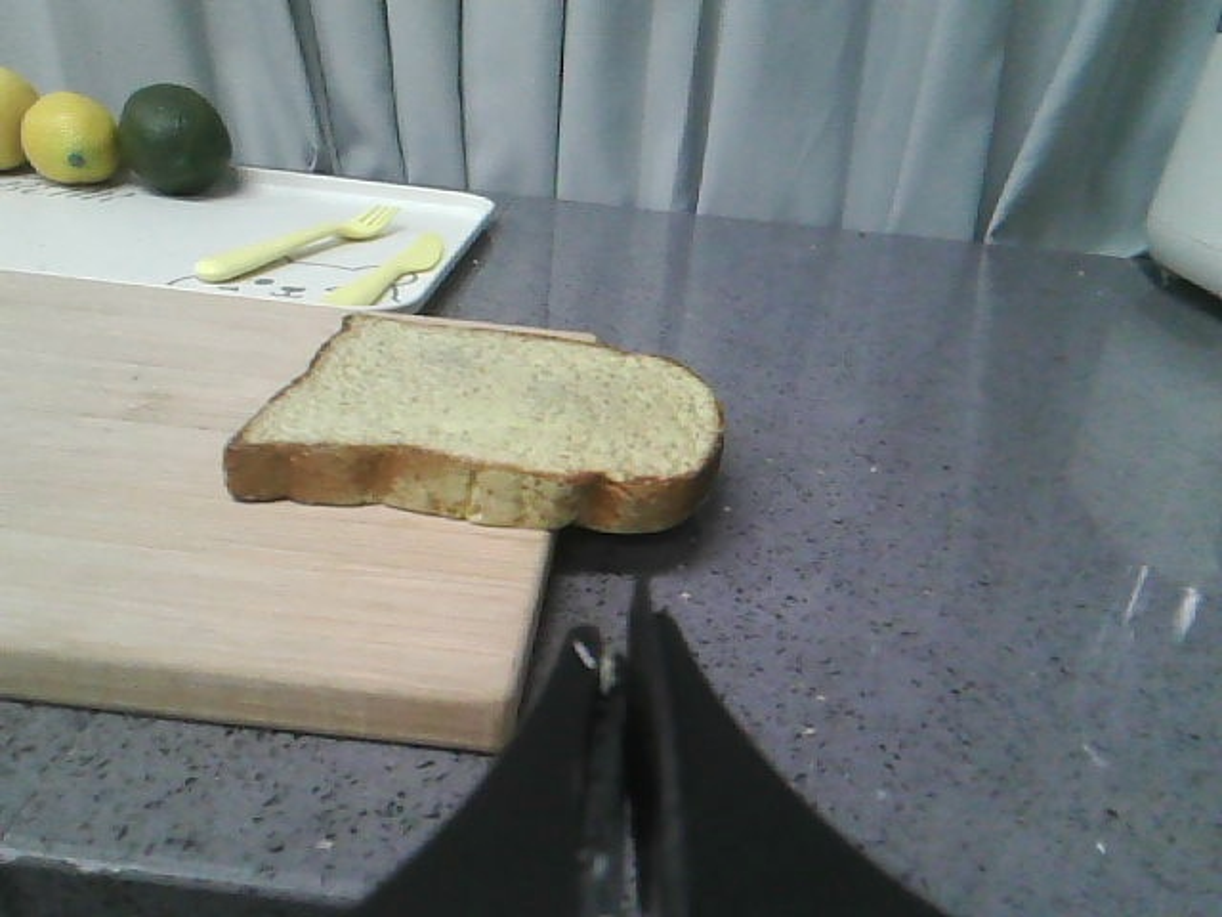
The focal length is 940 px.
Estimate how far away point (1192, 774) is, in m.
0.229
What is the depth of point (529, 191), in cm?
75.3
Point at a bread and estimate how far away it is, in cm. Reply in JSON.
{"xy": [487, 425], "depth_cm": 28.9}
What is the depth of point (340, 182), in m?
0.660
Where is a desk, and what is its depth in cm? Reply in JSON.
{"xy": [917, 574], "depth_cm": 29.9}
